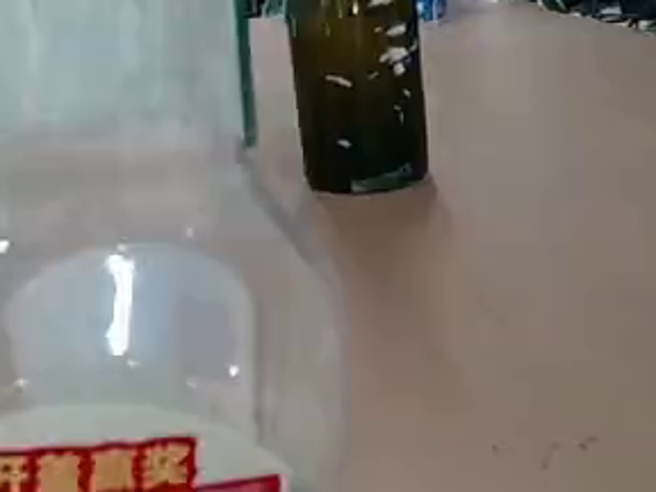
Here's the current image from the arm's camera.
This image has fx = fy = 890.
sensor-to-pixel 306,265 distance ... 10.6 centimeters.
nearer the camera, pixel 643,222 or pixel 452,171 ... Pixel 643,222.
range to pixel 634,224 ... 49.5 centimeters.
z offset pixel 525,71 from pixel 335,174 ... 31.8 centimeters.
real distance pixel 634,224 to pixel 452,171 ... 15.1 centimeters.
true distance pixel 335,174 to pixel 94,158 ... 49.9 centimeters.
pixel 525,71 distance from pixel 306,265 ... 84.6 centimeters.
estimated depth of pixel 94,158 ... 9.5 centimeters.
